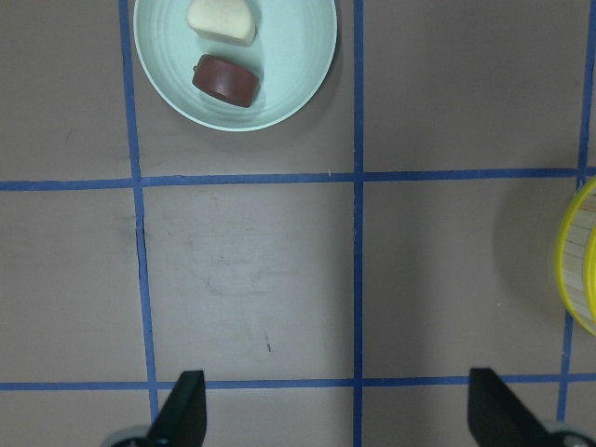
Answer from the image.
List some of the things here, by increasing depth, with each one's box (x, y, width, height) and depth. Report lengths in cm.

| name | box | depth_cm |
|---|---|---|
| brown chocolate candy | [192, 54, 67, 54] | 41.3 |
| light green plate | [134, 0, 203, 131] | 44.6 |

